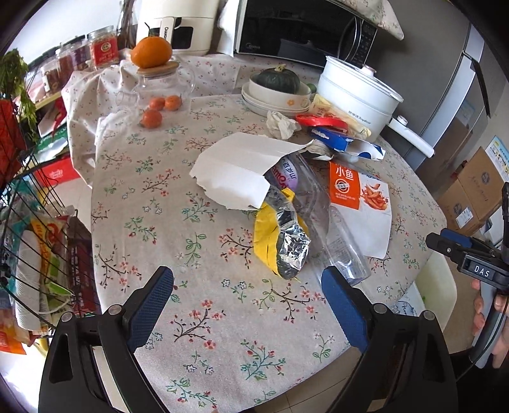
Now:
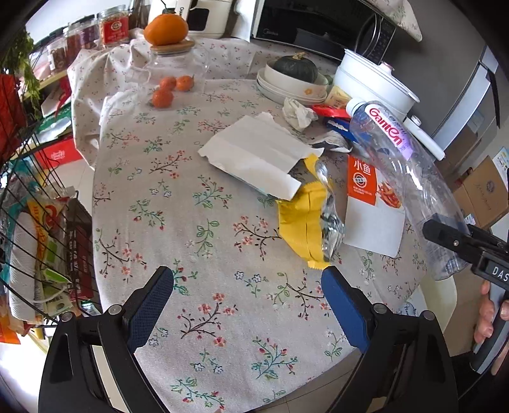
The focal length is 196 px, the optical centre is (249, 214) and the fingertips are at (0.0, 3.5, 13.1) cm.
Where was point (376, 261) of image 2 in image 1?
[364, 263]
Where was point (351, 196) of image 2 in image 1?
[333, 202]
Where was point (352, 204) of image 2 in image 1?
[335, 210]
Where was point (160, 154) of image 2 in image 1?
[151, 173]
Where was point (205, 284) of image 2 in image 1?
[195, 292]
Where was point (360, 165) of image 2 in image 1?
[342, 171]
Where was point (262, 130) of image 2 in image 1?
[246, 144]
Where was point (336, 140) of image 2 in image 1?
[318, 149]
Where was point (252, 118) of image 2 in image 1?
[236, 134]
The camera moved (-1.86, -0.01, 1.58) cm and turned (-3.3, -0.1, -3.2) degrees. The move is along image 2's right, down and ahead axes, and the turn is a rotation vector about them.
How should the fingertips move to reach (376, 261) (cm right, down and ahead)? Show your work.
In image 1: (364, 263)
Lens distortion: too large to triangulate
Depth ~ 22.9 cm
Right of the camera ~ 18.1 cm
Down from the camera ~ 6.7 cm
Offset = (right, down, depth) - fingertips = (18.1, 6.7, 22.9) - (0.0, 3.5, 13.1) = (18.1, 3.2, 9.8) cm
Would the fingertips close on that exact spot? no
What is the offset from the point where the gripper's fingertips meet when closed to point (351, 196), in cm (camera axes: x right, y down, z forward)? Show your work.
In image 1: (333, 202)
Lens distortion: too large to triangulate
Depth ~ 24.0 cm
Right of the camera ~ 13.9 cm
Down from the camera ~ -2.5 cm
Offset = (right, down, depth) - fingertips = (13.9, -2.5, 24.0) - (0.0, 3.5, 13.1) = (13.9, -6.0, 10.9) cm
Would the fingertips close on that exact spot? no
